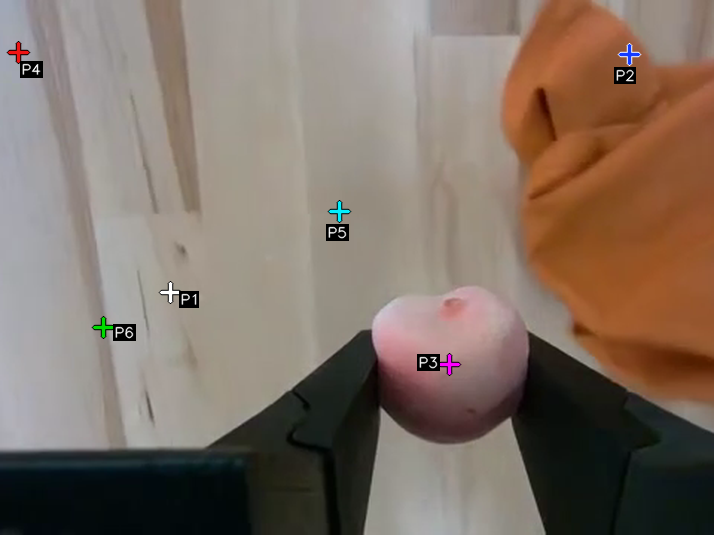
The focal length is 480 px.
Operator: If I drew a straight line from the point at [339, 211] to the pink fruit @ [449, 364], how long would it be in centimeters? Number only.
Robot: 13.1
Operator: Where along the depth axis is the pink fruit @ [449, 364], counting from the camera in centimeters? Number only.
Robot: 8.5
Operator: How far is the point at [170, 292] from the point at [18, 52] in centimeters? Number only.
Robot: 10.5
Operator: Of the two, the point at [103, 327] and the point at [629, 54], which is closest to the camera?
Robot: point at [629, 54]
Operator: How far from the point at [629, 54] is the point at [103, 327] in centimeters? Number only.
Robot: 24.7
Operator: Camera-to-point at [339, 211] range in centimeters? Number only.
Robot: 20.7
